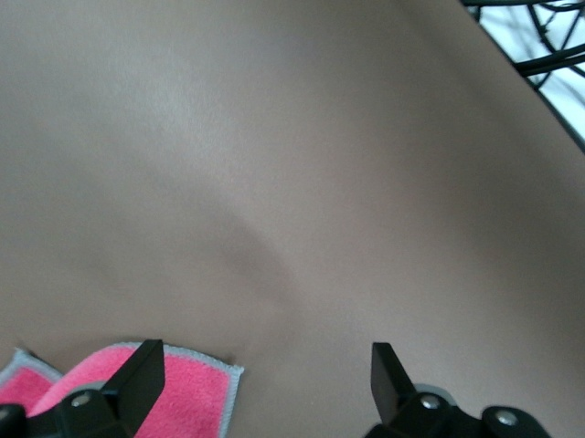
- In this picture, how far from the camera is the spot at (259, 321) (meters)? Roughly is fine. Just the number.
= 0.22
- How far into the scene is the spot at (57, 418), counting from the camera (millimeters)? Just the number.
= 97
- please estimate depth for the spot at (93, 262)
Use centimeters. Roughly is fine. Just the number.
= 21
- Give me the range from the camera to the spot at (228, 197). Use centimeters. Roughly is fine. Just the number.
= 22
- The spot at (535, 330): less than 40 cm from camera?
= yes
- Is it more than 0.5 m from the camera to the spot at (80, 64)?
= no
